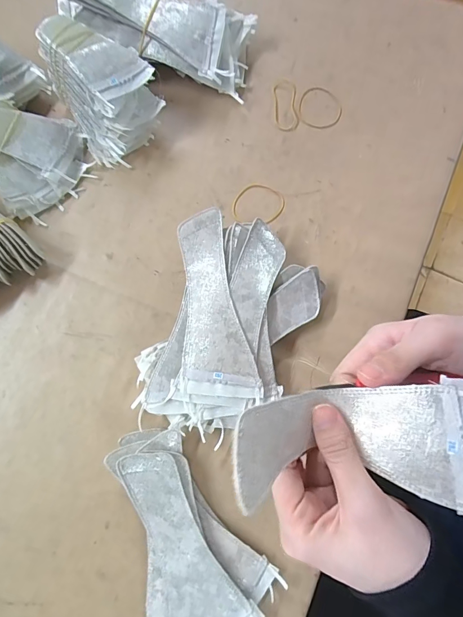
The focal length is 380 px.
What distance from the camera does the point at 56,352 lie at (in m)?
0.348

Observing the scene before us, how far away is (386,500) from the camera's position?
0.194m

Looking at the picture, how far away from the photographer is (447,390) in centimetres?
20.1

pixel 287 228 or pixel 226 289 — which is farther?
pixel 287 228

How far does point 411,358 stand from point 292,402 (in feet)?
0.243

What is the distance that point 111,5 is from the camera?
368mm

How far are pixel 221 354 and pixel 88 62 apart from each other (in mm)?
285

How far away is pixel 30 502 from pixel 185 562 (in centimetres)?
13.9

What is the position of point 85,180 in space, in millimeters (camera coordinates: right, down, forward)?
(-149, -130, 390)

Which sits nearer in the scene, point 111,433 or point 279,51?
point 111,433

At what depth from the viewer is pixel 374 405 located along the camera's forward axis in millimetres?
214

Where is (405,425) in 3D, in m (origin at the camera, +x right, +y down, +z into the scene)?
(0.094, 0.063, 0.206)

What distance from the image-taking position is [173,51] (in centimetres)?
38.0

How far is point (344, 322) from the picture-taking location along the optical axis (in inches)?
13.96

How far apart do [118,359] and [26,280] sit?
0.119 m

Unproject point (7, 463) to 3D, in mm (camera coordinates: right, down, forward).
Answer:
(-191, 132, 326)

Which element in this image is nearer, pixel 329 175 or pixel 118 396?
pixel 118 396

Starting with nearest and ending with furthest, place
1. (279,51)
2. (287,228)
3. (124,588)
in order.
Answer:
(124,588) < (287,228) < (279,51)

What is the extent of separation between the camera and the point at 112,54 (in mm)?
345

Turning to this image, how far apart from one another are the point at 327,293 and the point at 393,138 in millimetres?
184

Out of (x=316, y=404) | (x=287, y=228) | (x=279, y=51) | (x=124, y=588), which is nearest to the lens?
(x=316, y=404)

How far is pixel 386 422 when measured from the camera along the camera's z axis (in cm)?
21.1

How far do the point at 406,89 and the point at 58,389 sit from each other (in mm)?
458
